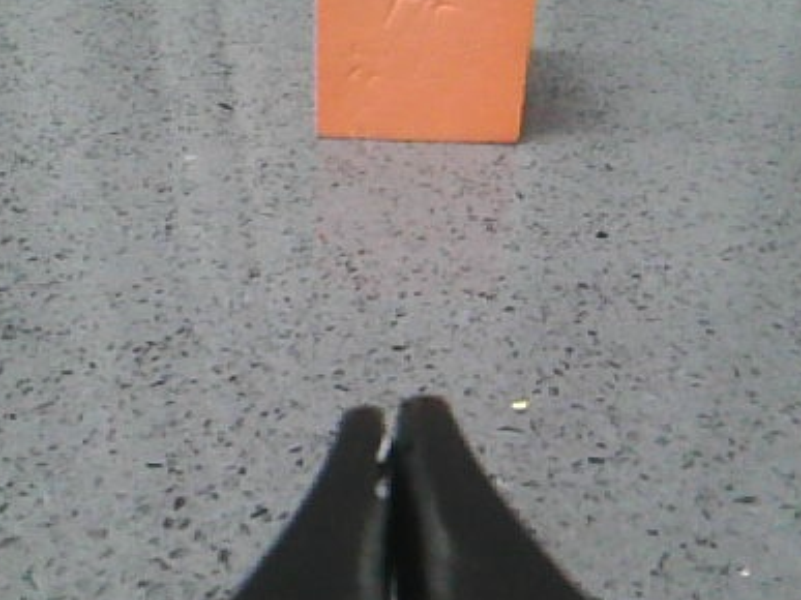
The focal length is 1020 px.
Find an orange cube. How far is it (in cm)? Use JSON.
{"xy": [423, 15], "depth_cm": 28.5}
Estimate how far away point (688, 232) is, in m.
0.273
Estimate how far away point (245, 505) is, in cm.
18.9
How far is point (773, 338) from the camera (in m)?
0.238
